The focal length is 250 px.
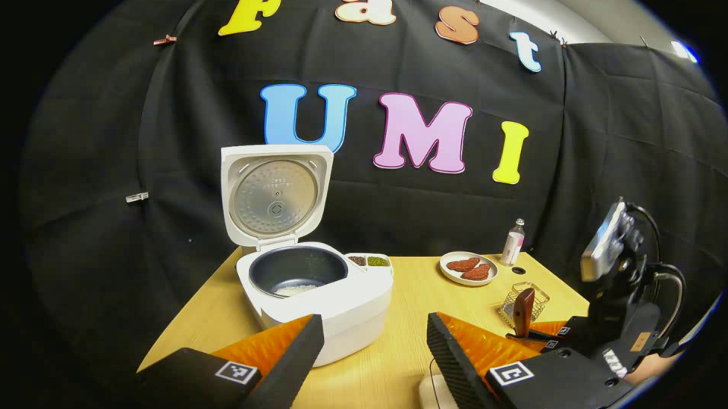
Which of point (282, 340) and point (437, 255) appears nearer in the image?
point (282, 340)

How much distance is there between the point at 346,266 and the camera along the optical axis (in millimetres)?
496

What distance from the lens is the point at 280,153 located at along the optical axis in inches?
17.49

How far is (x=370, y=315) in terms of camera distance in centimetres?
35.6

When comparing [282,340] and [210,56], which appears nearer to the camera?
[282,340]

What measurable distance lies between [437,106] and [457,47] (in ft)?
1.086

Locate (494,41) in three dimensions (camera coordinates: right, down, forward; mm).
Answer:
(558, -815, 709)

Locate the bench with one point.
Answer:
(371,391)

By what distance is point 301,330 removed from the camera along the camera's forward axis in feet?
0.396

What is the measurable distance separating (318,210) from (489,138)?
72.5 cm

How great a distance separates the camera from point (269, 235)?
1.756 feet

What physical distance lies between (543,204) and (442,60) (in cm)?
86.7

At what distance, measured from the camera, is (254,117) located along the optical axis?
74.5 cm

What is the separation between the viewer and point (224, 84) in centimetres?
69.2

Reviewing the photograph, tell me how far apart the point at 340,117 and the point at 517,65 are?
0.843 meters

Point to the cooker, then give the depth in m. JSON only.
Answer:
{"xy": [311, 292], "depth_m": 0.342}

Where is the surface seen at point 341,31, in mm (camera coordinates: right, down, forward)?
(-89, -728, 677)

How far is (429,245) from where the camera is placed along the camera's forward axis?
0.937 metres

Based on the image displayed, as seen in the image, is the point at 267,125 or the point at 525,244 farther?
the point at 525,244
